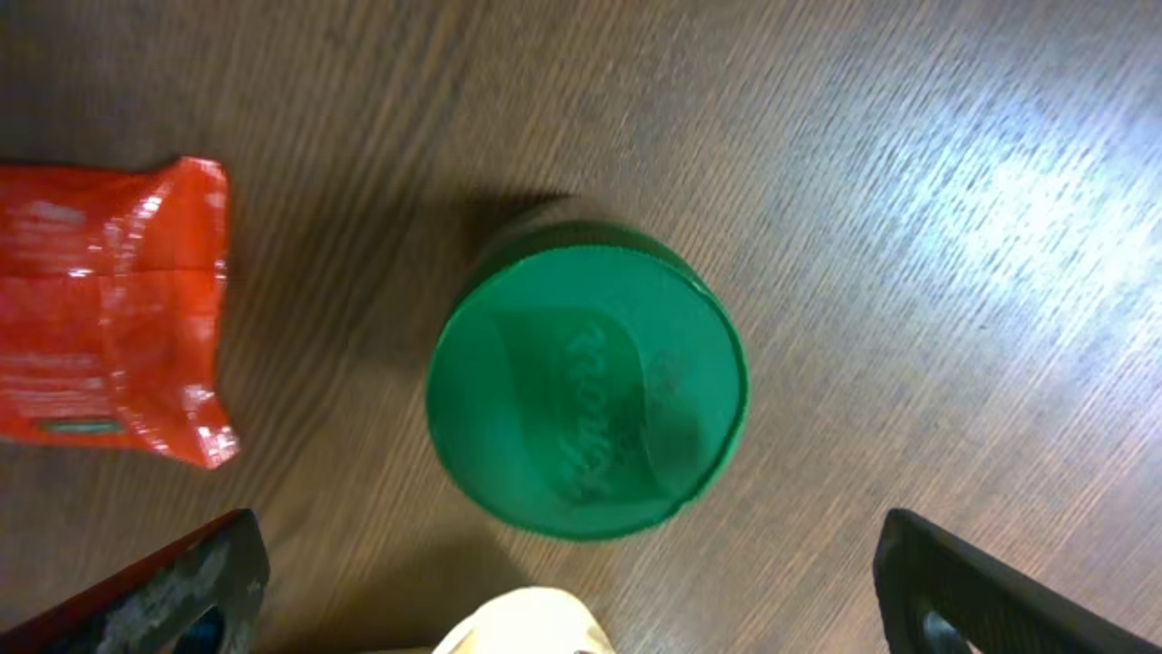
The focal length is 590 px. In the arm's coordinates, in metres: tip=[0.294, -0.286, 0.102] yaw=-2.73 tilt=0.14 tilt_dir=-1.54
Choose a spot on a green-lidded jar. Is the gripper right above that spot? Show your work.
Green-lidded jar: at (589, 378)
Spot straight below the gripper: (568, 453)
Gap right in the picture ≈ 0.004 m
Gap up in the picture ≈ 0.017 m
Picture right, in the arm's axes = (cos(yaw), sin(yaw)) = (cos(-2.73), sin(-2.73)) = (-0.916, -0.400)
Picture up, in the arm's axes = (-sin(yaw), cos(yaw)) = (0.400, -0.916)
Move = gap right × picture right + gap up × picture up = 0.004 × (-0.916, -0.400) + 0.017 × (0.400, -0.916) = (0.003, -0.017) m
Target = tip + move = (0.294, -0.286) + (0.003, -0.017) = (0.297, -0.303) m
Distance to move = √(0.003² + (-0.017)²) = 0.017 m
Lined up (within 0.02 m)? 0.017 < 0.02, so yes
